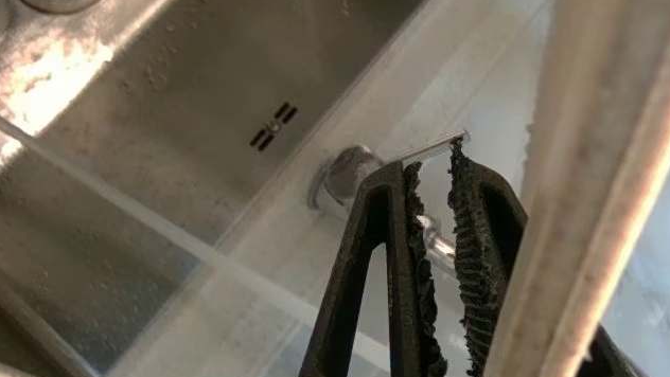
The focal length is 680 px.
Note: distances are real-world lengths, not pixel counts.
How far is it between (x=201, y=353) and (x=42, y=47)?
0.28 metres

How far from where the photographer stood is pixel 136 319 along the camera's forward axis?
0.52m

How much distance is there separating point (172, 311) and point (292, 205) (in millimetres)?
126

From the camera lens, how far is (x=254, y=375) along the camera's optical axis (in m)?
0.57

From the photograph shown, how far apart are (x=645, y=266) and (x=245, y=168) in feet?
1.16

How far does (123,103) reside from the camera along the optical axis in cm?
60.3

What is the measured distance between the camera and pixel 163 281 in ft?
1.75

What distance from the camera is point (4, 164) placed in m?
0.59

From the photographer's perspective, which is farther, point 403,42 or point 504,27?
point 504,27

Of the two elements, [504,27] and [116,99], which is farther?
[504,27]

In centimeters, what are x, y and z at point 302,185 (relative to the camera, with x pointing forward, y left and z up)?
(56.7, 2.7, 0.2)

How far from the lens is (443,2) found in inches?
24.33

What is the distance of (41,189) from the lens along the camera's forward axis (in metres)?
0.58

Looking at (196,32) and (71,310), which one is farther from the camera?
(196,32)

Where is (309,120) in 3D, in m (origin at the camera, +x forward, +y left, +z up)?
(0.580, 0.022, 0.057)

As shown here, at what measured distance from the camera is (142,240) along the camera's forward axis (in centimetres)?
54.6

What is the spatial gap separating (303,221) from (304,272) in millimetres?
43

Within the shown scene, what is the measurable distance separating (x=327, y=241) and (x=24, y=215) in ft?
0.81

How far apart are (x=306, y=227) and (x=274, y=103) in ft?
0.36

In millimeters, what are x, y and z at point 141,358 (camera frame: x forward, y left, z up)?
(510, 144, -126)

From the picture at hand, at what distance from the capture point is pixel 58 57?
1.912 feet
